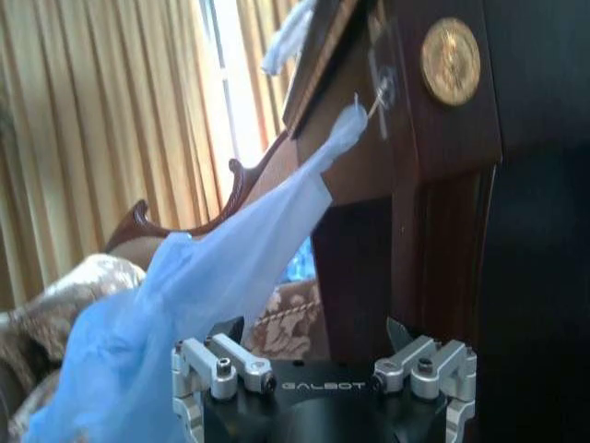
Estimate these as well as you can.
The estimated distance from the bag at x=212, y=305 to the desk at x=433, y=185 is eighteen centimetres.
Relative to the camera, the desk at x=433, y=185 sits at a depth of twenty-two centimetres.
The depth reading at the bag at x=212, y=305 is twenty-four centimetres.
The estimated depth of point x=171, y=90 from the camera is two hundred thirty-four centimetres.
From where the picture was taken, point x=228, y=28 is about two hundred fifty-seven centimetres away.
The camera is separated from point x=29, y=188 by two hundred eighteen centimetres.
